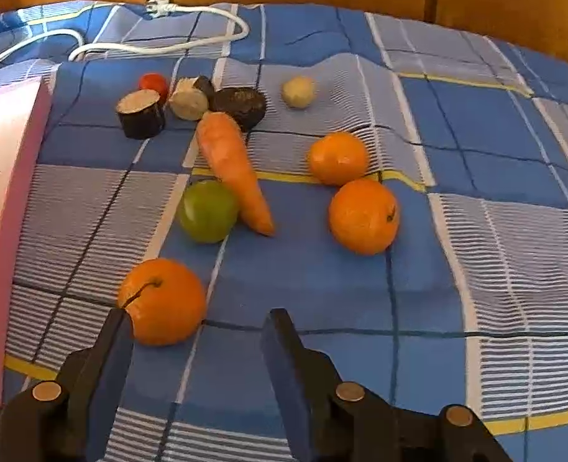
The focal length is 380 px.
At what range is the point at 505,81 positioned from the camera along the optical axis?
0.341 m

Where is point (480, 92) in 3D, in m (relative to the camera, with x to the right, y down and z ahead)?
(0.200, -0.129, 0.323)

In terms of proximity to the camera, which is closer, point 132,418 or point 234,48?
point 132,418

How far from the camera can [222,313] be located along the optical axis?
0.180 m

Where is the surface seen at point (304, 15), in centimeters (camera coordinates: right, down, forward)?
(3.6, -24.8, 39.7)

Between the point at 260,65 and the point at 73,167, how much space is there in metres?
0.194

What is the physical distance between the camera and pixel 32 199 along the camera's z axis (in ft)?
0.728

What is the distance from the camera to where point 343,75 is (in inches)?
12.04

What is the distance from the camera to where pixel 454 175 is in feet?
0.828

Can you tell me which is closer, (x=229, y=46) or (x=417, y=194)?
(x=417, y=194)

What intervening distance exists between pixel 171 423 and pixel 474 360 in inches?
5.54

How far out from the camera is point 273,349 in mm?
107

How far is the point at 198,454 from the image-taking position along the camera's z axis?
135 mm

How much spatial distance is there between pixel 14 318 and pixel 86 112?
20.2cm

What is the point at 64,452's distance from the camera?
0.181 feet

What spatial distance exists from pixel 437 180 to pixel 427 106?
3.66 inches

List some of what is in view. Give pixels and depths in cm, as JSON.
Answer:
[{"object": "red tomato", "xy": [154, 83], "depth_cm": 28.7}, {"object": "carrot", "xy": [233, 168], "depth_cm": 21.7}, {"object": "pale ball", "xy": [299, 90], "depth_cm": 28.4}, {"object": "green fruit", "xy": [209, 210], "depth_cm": 19.4}, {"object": "dark cut cylinder", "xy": [142, 114], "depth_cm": 25.4}]

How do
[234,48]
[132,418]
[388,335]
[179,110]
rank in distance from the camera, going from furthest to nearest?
[234,48] > [179,110] > [388,335] > [132,418]
